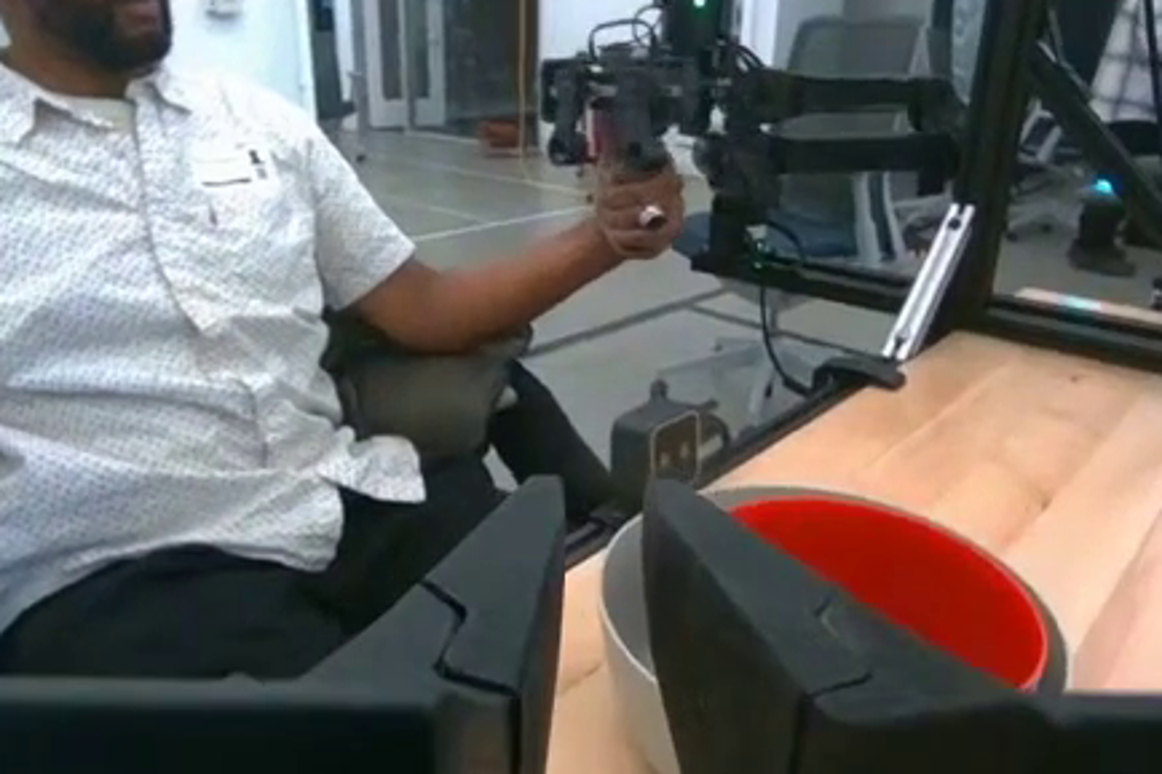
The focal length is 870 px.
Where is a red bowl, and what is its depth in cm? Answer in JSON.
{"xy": [922, 574], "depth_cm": 33.1}
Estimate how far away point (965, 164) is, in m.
0.721
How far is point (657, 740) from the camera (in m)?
0.275
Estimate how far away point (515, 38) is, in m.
5.018
